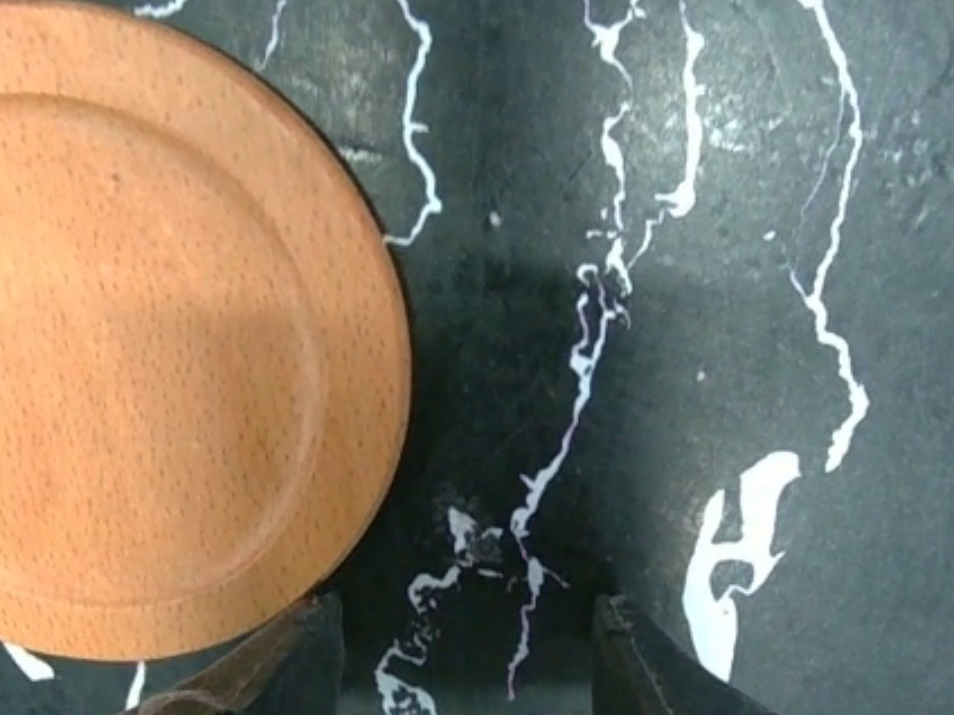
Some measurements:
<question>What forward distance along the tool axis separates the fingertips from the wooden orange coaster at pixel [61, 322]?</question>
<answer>1.8 cm</answer>
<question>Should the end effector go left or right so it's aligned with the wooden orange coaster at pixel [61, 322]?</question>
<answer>left</answer>
